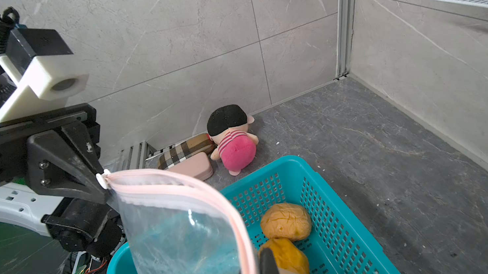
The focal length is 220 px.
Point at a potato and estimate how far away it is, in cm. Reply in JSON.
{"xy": [286, 222], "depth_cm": 37.5}
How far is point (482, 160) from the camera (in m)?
0.454
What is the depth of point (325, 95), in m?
0.694
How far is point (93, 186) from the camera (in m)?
0.203
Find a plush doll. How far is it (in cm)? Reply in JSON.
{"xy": [227, 125], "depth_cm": 57.4}
